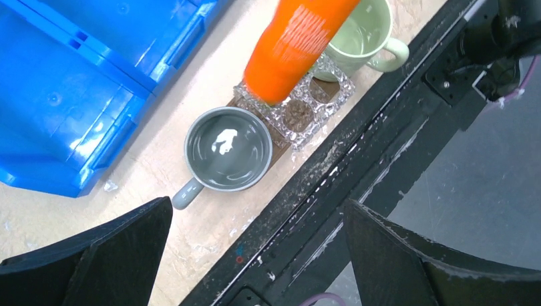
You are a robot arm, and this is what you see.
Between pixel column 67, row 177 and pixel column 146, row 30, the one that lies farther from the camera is pixel column 146, row 30.
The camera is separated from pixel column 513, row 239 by 465 mm.
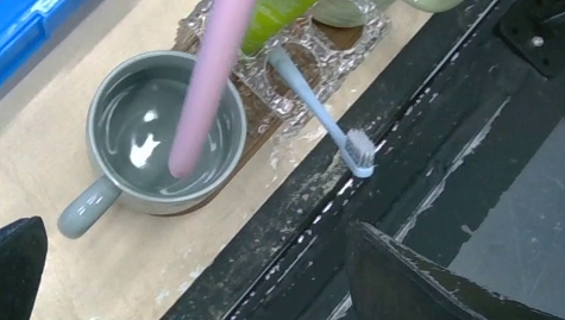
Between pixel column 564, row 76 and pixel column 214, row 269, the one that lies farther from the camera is pixel column 564, row 76.
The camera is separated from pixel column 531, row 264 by 473 mm.
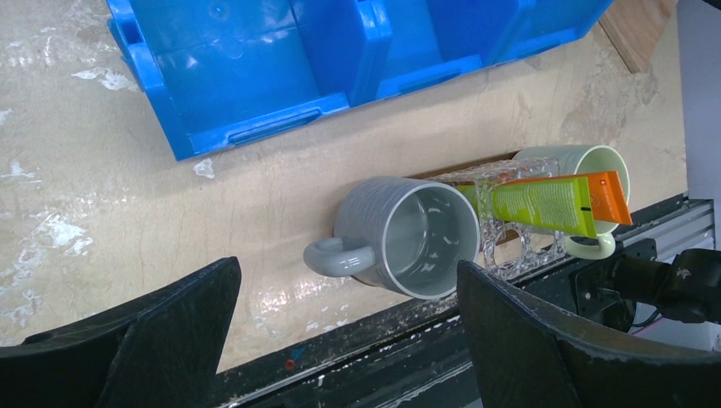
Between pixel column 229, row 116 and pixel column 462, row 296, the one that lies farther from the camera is pixel column 229, row 116.
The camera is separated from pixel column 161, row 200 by 299 mm.
